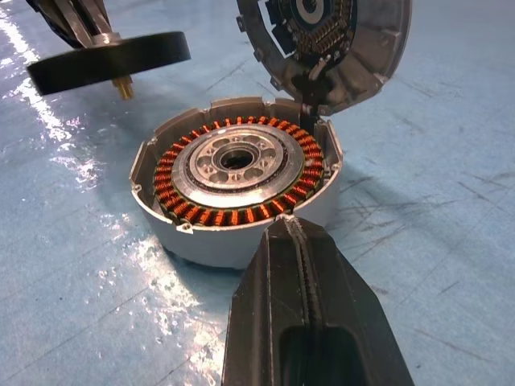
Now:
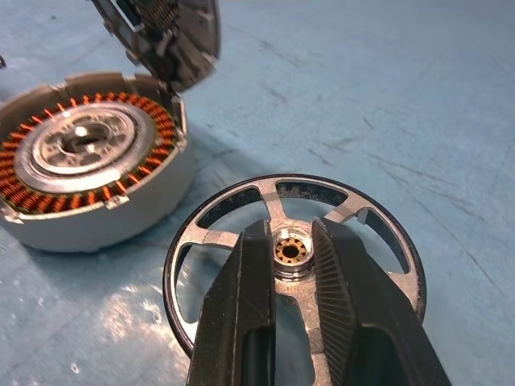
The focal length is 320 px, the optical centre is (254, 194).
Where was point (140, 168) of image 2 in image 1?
[294, 188]
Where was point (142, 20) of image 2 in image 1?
[296, 47]
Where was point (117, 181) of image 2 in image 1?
[272, 199]
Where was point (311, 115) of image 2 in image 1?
[455, 145]
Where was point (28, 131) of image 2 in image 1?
[181, 149]
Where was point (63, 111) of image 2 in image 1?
[208, 132]
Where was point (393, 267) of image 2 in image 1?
out of view
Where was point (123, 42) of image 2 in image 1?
[269, 69]
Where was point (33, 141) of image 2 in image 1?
[188, 158]
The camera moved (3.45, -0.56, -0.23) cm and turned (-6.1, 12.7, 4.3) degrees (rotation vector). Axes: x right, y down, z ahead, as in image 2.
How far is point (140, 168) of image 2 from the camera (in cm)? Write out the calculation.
Match in image 1: (294, 188)
Lens distortion: small
Corrected for the turn = (294, 188) rotated by (6.1, -12.7, -4.3) degrees = (221, 153)
Shift in x = 221 − 140 = 81 px
Pixels from centre = 221 − 254 = -33 px
Depth = (focal length × move right − pixels from centre × move ahead) / shift = (320 × 3.45 − (-33) × (-0.23)) / 81 = (1104 − 7.59) / 81 = 1096.41 / 81 = 13.5 cm
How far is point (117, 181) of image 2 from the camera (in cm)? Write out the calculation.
Match in image 1: (272, 199)
Lens distortion: small
Corrected for the turn = (272, 199) rotated by (6.1, -12.7, -4.3) degrees = (200, 166)
Shift in x = 200 − 117 = 83 px
Pixels from centre = 200 − 254 = -54 px
Depth = (focal length × move right − pixels from centre × move ahead) / shift = (320 × 3.45 − (-54) × (-0.23)) / 83 = (1104 − 12.42) / 83 = 1091.58 / 83 = 13.2 cm
